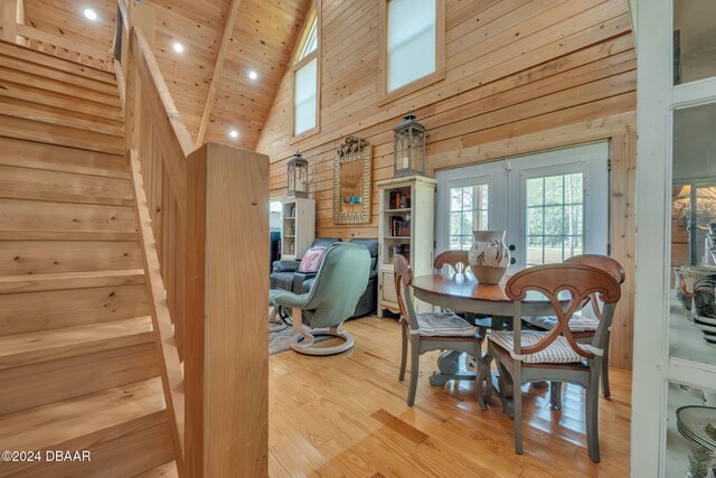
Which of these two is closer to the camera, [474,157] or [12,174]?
[12,174]

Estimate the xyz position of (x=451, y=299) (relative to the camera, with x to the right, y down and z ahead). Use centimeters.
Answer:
(54, 35, 172)

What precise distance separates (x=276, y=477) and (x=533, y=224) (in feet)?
9.36

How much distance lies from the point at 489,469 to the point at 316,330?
84.5 inches

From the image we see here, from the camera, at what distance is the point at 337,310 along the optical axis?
2691 millimetres

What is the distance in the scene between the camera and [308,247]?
5.31 meters

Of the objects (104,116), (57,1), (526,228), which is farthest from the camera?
(57,1)

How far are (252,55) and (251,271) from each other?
6718mm

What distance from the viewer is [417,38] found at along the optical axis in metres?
3.90

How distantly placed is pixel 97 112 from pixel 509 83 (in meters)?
3.76

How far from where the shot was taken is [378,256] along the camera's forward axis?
13.2 ft

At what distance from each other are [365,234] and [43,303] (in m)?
3.67

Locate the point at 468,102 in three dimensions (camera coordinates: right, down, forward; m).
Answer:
(1.25, -1.54, 3.38)

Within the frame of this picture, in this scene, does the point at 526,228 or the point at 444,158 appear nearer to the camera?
the point at 526,228

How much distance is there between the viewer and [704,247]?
0.80 m

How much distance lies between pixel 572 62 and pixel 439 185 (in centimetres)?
166

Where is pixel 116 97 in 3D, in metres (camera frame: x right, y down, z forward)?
(-2.16, -1.26, 2.68)

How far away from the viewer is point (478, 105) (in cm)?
329

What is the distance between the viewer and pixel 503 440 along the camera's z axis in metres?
1.58

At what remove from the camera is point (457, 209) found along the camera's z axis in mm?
3539

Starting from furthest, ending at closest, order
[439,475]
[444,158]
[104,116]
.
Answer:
[444,158]
[104,116]
[439,475]

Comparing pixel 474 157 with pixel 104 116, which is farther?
pixel 474 157

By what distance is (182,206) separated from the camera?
76 cm
